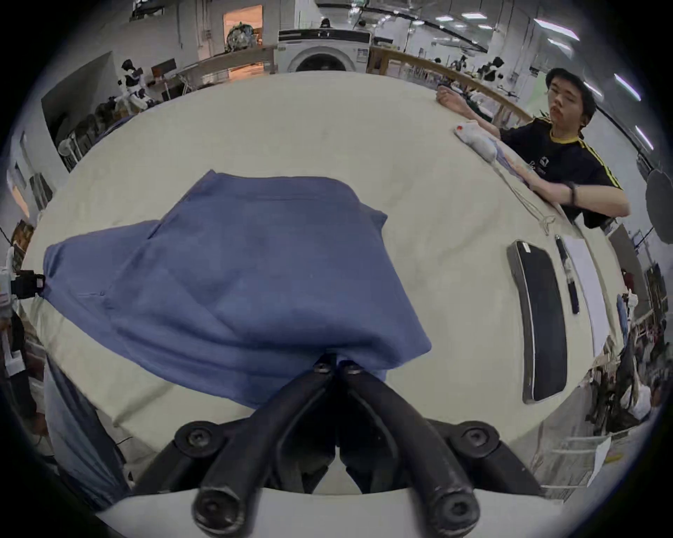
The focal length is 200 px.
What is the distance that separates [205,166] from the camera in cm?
20.0

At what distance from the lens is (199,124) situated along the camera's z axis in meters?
0.27

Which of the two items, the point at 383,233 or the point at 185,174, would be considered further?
the point at 185,174

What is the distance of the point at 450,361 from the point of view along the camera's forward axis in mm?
114

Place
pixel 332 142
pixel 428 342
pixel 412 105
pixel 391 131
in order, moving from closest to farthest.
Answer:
pixel 428 342
pixel 332 142
pixel 391 131
pixel 412 105

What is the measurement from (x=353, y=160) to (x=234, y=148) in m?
0.17

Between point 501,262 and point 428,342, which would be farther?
point 501,262

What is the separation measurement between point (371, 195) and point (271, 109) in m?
0.31

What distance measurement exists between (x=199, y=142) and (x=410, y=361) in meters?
0.40

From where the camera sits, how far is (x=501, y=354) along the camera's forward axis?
0.12 metres

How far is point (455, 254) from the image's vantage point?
0.15 meters

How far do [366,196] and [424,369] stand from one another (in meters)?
0.15

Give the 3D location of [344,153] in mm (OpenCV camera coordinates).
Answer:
(9, -139, 214)

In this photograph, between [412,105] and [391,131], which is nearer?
[391,131]

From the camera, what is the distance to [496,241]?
0.17 metres

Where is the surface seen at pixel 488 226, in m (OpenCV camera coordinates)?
(0.169, -0.047, 0.176)

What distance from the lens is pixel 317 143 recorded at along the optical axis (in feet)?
0.74

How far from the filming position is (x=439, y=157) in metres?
0.24

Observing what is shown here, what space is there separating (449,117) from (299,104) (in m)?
0.39

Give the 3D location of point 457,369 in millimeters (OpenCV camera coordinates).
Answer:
(85, 70, 111)

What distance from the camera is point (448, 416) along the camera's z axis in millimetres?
96

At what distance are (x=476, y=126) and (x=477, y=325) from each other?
1.342 ft

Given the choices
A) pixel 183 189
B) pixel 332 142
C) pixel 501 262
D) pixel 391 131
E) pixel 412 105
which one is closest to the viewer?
pixel 501 262
